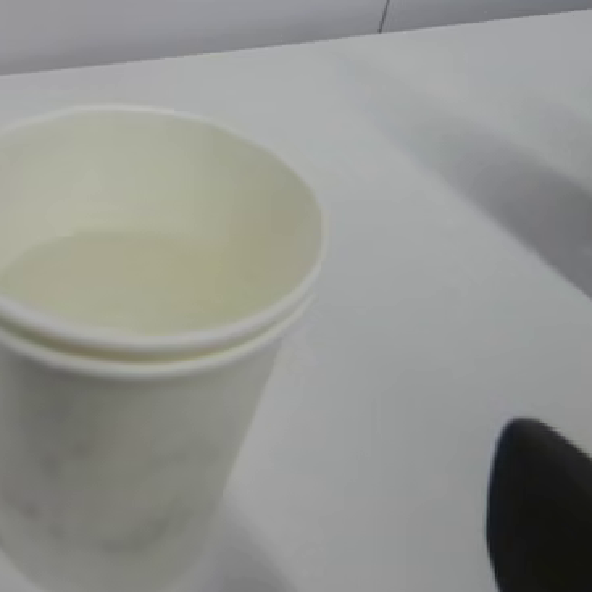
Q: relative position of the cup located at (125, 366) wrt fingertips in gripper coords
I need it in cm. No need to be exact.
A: Left: 2 cm; up: 1 cm; forward: 0 cm.
